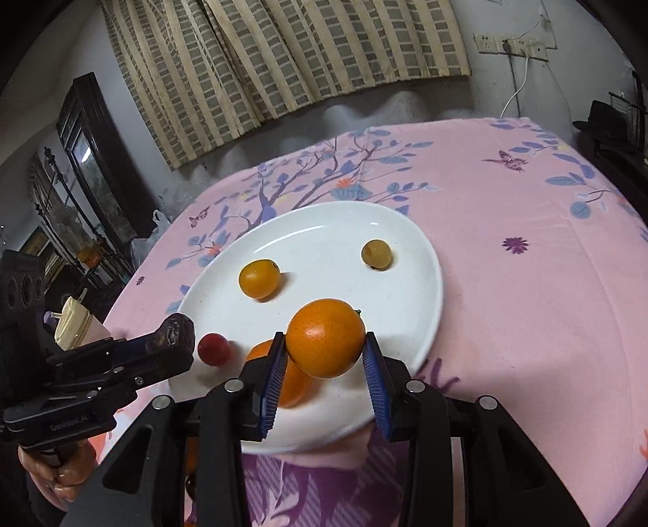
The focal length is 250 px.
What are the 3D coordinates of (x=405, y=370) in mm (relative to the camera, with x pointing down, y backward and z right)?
(36, -89, 31)

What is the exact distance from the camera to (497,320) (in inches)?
5.74

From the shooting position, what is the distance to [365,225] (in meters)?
0.245

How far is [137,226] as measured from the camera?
4.023 feet

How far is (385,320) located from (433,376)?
0.056 m

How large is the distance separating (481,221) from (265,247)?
24.6cm

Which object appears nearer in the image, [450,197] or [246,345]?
[246,345]

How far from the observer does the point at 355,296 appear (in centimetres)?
20.8

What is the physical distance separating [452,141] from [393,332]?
1.255ft

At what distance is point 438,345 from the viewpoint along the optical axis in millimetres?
156

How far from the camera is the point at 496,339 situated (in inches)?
5.42

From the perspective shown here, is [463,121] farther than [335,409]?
Yes

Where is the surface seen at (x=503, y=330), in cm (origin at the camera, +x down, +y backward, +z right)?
(3.7, -13.9, 12.4)

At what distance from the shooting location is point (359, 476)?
0.368 feet

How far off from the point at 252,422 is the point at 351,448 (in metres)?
0.095

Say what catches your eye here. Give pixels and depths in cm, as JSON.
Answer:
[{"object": "small red fruit", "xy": [214, 348], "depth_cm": 18.9}]

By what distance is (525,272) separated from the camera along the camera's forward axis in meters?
0.156

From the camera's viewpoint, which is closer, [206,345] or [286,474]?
[286,474]
